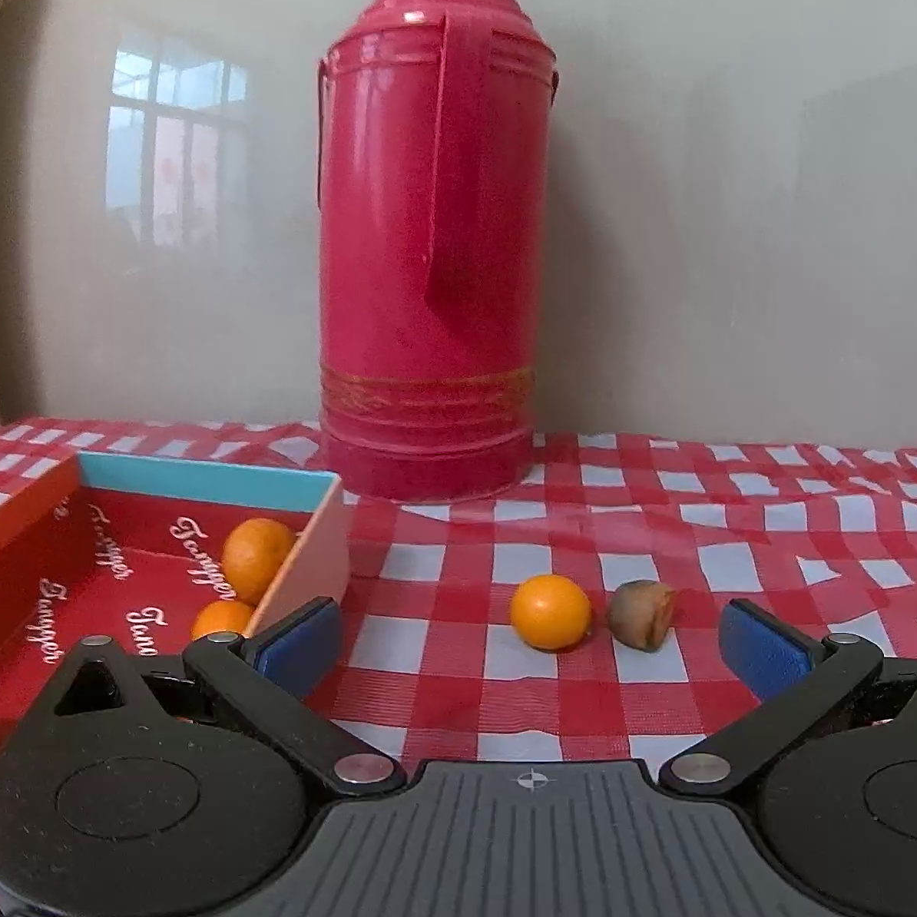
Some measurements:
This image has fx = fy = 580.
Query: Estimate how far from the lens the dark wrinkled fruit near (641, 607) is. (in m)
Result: The dark wrinkled fruit near (641, 607) has a depth from the camera of 0.231 metres.
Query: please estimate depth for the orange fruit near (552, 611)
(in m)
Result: Seen from the camera, the orange fruit near (552, 611) lies at a depth of 0.227 metres.
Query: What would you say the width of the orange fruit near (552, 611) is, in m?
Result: The orange fruit near (552, 611) is approximately 0.034 metres in width.
